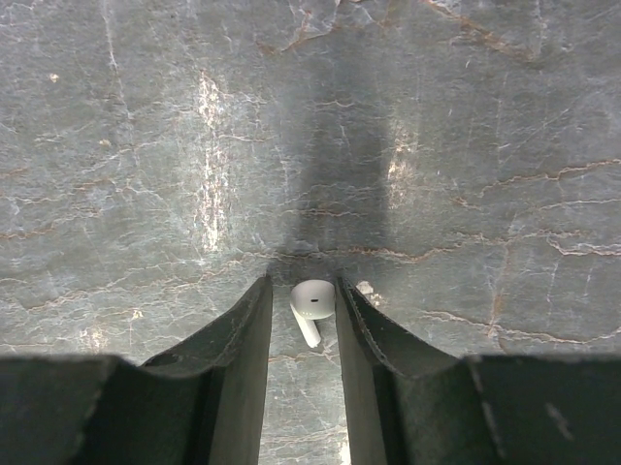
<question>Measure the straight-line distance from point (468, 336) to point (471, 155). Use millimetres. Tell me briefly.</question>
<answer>The estimated distance from point (471, 155) to point (468, 336) is 75 millimetres.</answer>
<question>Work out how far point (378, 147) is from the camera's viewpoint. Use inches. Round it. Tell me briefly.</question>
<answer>The estimated depth of point (378, 147) from the camera is 5 inches.</answer>
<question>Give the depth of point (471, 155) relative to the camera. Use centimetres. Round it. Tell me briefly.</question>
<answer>From the lens, point (471, 155) is about 13 centimetres away.</answer>
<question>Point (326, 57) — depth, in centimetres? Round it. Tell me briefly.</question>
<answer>Point (326, 57) has a depth from the camera of 12 centimetres.</answer>
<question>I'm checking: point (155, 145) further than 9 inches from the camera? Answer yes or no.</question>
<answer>no</answer>
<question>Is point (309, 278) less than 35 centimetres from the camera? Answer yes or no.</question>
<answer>yes</answer>
